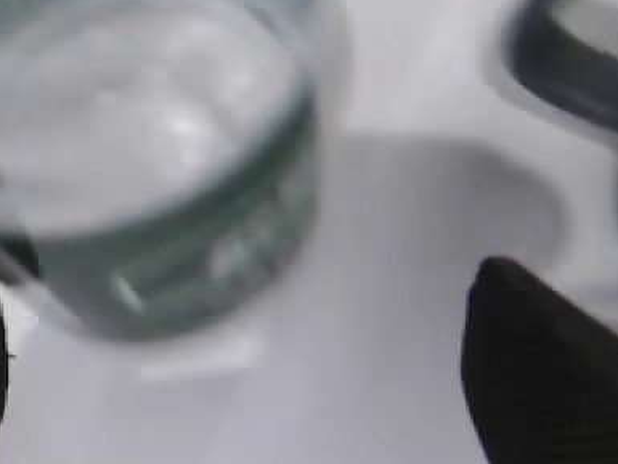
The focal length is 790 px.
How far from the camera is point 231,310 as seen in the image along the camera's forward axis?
0.500ft

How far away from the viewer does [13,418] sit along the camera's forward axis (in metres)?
0.146

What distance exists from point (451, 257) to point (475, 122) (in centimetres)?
3.2

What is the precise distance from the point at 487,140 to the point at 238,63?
58 mm

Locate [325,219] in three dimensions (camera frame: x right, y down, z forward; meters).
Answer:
(0.003, -0.003, 0.161)

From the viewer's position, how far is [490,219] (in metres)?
0.159

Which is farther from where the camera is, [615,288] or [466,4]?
[466,4]

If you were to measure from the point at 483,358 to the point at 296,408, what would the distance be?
0.132ft

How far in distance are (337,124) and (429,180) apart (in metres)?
0.024

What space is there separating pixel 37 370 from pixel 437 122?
0.314 feet

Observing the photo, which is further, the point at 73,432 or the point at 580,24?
the point at 580,24

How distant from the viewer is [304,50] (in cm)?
18.0

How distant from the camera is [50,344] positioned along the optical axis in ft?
0.496

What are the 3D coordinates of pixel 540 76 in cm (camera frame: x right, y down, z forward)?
(5.0, -3.4, 17.2)

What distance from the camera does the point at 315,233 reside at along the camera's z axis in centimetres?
16.0

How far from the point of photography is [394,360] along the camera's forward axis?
0.482 ft

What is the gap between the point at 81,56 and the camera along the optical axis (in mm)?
182

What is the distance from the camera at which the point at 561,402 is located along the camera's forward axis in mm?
95

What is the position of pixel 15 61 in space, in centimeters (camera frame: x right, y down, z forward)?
(-7.1, -4.1, 18.3)

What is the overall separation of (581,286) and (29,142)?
11.9 cm

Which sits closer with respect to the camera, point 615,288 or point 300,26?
point 615,288
